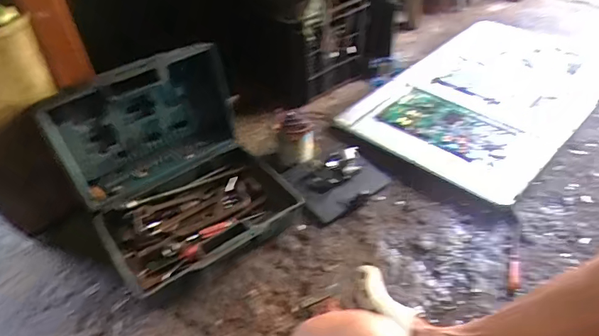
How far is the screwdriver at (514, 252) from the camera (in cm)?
95.8
